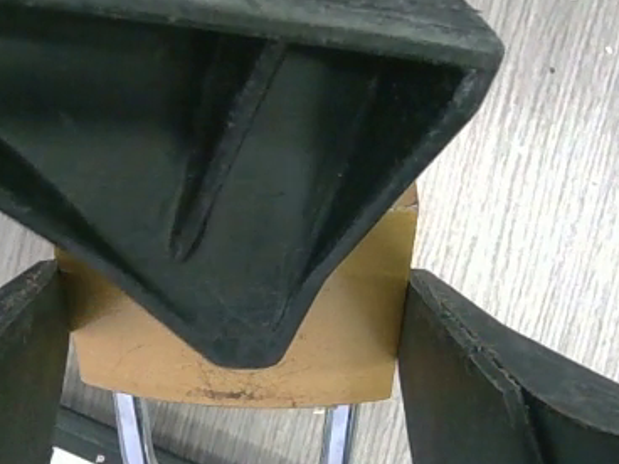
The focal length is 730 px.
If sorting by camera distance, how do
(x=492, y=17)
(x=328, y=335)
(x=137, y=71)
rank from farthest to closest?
(x=492, y=17) → (x=328, y=335) → (x=137, y=71)

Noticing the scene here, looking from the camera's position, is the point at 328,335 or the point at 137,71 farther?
the point at 328,335

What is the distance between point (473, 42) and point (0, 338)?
74 millimetres

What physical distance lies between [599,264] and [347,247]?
8.09 inches

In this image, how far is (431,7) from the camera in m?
0.078

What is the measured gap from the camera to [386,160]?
9.4cm

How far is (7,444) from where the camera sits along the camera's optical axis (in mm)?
104

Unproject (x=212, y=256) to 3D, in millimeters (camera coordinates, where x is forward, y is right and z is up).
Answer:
(107, -14, -4)

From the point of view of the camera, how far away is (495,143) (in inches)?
11.17

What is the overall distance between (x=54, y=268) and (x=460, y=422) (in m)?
0.078

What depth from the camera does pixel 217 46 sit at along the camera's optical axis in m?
0.083

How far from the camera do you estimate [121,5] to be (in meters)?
0.064

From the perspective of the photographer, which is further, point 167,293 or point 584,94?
point 584,94

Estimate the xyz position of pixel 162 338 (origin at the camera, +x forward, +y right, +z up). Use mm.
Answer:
(137, -28, -20)

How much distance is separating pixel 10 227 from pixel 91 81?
23.1 cm

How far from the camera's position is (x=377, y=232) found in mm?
131

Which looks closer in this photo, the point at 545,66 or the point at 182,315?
the point at 182,315

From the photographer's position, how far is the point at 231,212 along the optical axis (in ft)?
0.335

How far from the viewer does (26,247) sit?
29.0cm

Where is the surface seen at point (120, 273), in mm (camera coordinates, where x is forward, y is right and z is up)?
(102, -27, -6)

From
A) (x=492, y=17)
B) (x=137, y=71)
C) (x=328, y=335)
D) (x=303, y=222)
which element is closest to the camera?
(x=137, y=71)
